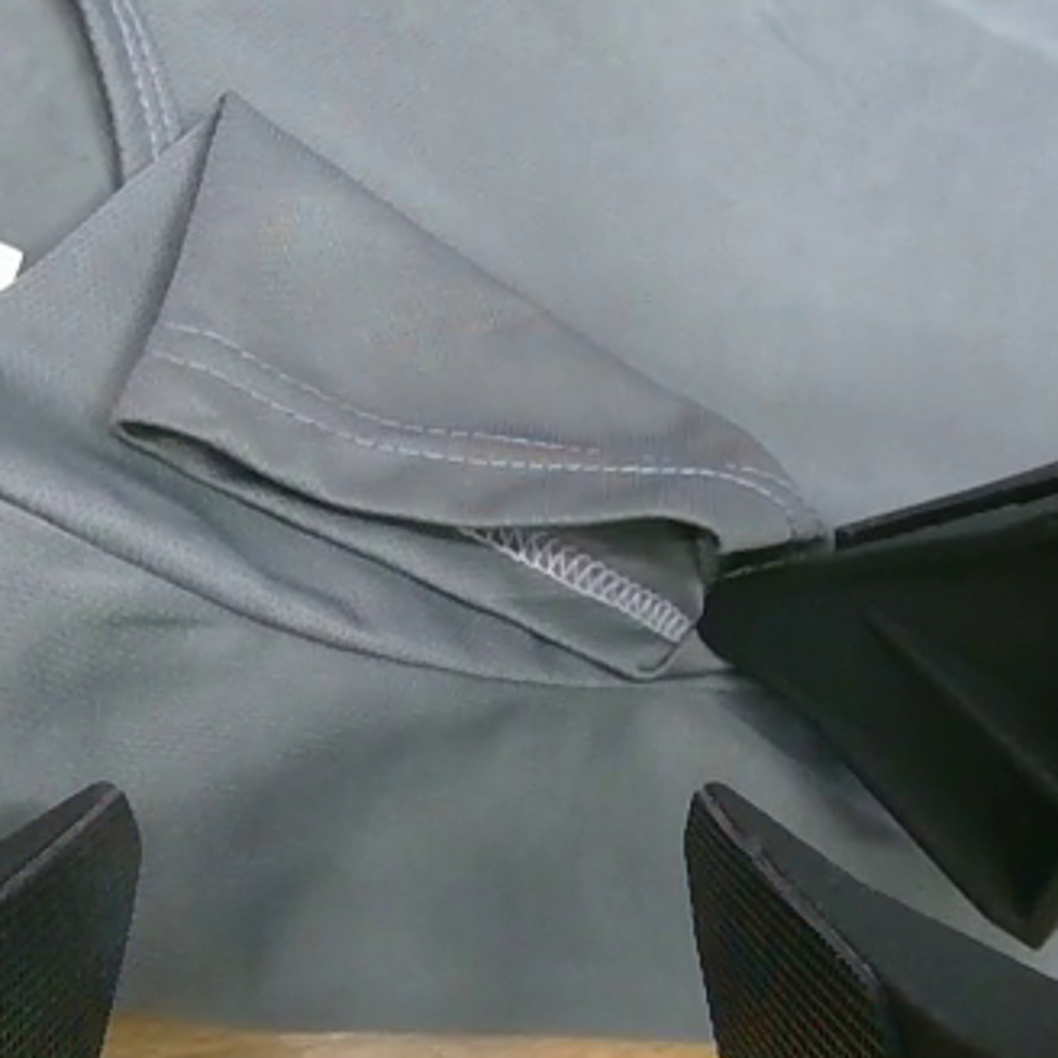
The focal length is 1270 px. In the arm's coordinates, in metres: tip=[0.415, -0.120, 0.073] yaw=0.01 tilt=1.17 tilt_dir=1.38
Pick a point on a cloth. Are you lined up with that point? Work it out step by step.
Cloth: at (524, 246)
Going straight down, the gripper lands at: (275, 855)
Gap right in the image ≈ 0.044 m
Gap up in the image ≈ 0.117 m
Image right, in the arm's axes = (cos(yaw), sin(yaw)) = (cos(0.01), sin(0.01)) = (1.000, 0.010)
Image up, in the arm's axes = (-sin(yaw), cos(yaw)) = (-0.010, 1.000)
Move = gap right × image right + gap up × image up = 0.044 × (1.000, 0.010) + 0.117 × (-0.010, 1.000) = (0.043, 0.117) m
New position = tip + move = (0.415, -0.120) + (0.043, 0.117) = (0.458, -0.003) m
Distance to move = √(0.043² + 0.117²) = 0.125 m
Lined up (within 0.02 m)? 0.125 ≥ 0.02, so no
